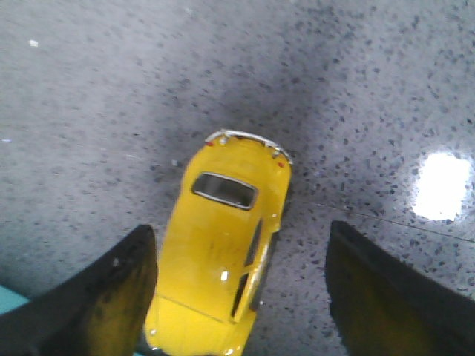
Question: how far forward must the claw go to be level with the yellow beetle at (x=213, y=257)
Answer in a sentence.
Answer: Counting only the direction the gripper points, the yellow beetle at (x=213, y=257) is ahead of the jaw tips by 20 mm.

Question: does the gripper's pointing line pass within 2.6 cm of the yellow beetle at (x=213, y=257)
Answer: Yes.

